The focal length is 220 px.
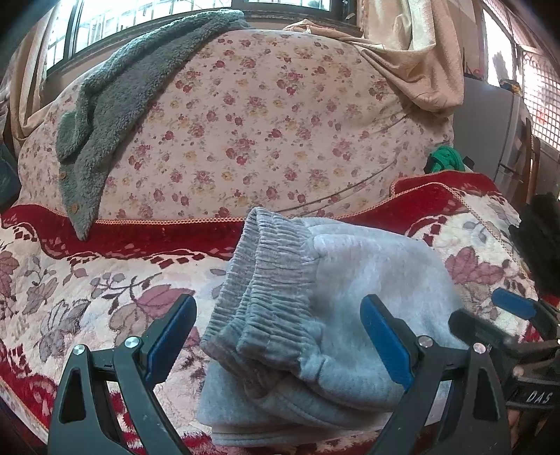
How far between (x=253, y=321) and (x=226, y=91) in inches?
19.94

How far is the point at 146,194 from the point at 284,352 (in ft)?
1.546

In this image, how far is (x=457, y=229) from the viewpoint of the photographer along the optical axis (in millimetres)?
336

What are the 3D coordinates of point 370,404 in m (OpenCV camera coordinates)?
(0.050, 0.092, 0.082)

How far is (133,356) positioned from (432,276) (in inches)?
9.51

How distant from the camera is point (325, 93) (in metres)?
0.454

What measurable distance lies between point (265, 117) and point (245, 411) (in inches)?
20.70

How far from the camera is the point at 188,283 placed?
1.035ft

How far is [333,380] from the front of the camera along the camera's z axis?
90mm

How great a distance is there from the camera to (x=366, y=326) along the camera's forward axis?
9.8cm

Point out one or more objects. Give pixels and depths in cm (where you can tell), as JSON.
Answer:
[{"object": "beige curtain", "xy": [413, 52]}, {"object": "floral quilt", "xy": [262, 122], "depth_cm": 45.4}, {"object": "red floral blanket", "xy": [87, 297]}, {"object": "grey sweatpants", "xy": [350, 280], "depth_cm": 15.5}, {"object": "green cloth", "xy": [446, 159], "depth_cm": 49.7}, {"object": "grey-green fleece garment", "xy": [115, 105], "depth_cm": 34.5}]

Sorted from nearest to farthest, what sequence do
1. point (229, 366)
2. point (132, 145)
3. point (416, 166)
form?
point (229, 366)
point (132, 145)
point (416, 166)

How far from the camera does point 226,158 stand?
451 mm

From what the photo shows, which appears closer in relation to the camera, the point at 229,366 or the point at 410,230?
the point at 229,366

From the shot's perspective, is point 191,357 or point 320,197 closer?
point 191,357

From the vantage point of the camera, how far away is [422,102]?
420mm

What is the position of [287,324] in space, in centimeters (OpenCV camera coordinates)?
(0.5, 5.2, 11.9)

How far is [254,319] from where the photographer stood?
114 millimetres
